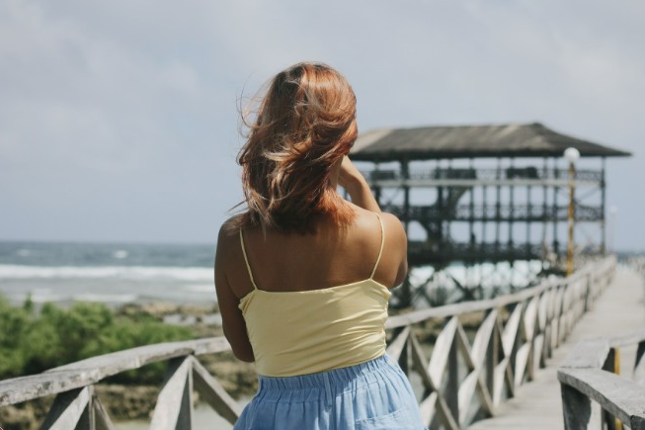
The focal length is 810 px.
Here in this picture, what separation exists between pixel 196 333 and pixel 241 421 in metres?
22.4

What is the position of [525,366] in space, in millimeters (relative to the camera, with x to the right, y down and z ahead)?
(2236, 1660, 8866)

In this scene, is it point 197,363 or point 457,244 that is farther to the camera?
point 457,244

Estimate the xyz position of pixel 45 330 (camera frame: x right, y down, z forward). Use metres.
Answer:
(-5.72, 2.39, 16.85)

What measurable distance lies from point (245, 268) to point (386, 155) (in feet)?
110

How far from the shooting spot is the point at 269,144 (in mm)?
1877

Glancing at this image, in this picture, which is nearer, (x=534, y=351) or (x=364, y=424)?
(x=364, y=424)

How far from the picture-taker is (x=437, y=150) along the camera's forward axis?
33466mm

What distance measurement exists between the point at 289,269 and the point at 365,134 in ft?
122

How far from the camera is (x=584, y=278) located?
53.8ft

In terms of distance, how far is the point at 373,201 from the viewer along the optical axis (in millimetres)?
2174

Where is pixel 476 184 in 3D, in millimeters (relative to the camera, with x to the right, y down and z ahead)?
(6332, -1259, 33217)

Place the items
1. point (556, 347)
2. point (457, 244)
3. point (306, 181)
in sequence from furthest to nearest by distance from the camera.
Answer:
point (457, 244) > point (556, 347) > point (306, 181)

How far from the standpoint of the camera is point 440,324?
2758 cm

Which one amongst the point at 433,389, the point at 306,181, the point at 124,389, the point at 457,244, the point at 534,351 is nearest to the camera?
the point at 306,181

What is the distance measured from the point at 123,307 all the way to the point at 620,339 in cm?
3659

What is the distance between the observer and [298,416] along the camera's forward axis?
6.26 ft

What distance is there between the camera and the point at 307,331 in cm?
191

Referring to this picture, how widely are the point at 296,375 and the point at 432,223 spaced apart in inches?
1295

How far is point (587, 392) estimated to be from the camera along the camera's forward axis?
9.14 feet

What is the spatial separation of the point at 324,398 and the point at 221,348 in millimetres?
1836

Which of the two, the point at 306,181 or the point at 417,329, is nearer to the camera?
the point at 306,181

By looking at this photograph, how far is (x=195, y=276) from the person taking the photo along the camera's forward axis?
75.9 m
